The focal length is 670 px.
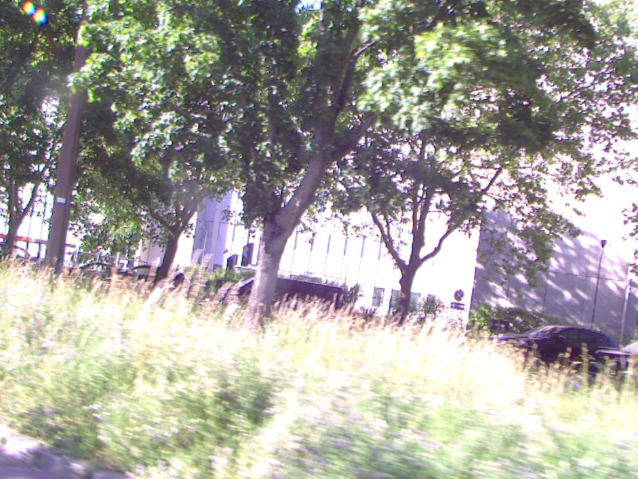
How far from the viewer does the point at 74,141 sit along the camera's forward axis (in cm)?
1829

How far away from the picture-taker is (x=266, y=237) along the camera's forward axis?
1404 centimetres

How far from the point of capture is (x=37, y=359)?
18.7 feet

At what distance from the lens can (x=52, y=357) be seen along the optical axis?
18.6ft

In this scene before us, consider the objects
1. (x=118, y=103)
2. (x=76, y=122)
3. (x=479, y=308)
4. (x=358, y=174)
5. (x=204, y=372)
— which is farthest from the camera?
(x=479, y=308)

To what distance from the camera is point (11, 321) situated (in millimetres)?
6517

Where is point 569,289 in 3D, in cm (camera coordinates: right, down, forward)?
(1238, 236, 3234)

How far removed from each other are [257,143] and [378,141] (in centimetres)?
253

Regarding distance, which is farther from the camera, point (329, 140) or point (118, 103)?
point (329, 140)

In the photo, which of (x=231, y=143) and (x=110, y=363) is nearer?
(x=110, y=363)

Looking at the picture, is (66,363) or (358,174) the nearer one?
(66,363)

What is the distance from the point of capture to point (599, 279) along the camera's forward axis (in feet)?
104

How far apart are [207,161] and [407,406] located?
353 inches

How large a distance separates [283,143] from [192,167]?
2824 millimetres

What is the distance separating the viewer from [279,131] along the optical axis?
16.8 meters

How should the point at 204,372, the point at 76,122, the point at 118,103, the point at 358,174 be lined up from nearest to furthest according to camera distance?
the point at 204,372
the point at 358,174
the point at 118,103
the point at 76,122

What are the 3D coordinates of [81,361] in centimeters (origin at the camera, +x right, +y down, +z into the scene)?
(-216, 107, 615)

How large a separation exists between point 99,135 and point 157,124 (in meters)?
7.87

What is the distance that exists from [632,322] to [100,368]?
29.4 meters

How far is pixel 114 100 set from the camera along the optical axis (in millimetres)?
13290

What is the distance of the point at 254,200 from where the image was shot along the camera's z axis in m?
13.8

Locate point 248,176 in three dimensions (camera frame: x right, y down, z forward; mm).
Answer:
(-1566, -1348, 15221)

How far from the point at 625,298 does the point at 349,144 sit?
23.2m
